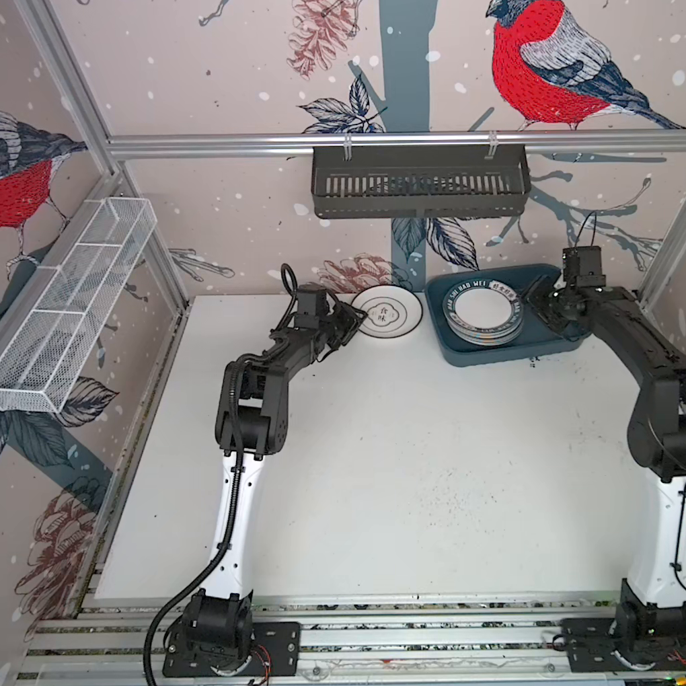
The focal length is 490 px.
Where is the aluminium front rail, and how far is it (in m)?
(344, 641), 0.757 m
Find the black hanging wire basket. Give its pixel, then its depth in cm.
(388, 182), 107.5 cm
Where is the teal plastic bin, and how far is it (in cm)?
(456, 350), 107.6 cm
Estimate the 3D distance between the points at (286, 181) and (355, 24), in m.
0.326
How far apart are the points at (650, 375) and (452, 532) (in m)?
0.454
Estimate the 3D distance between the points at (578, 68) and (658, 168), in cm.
28.4
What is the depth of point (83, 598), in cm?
81.7
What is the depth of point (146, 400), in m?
1.098
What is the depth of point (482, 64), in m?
0.869
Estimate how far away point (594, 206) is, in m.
1.080
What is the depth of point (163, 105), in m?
0.907
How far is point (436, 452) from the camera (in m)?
0.960
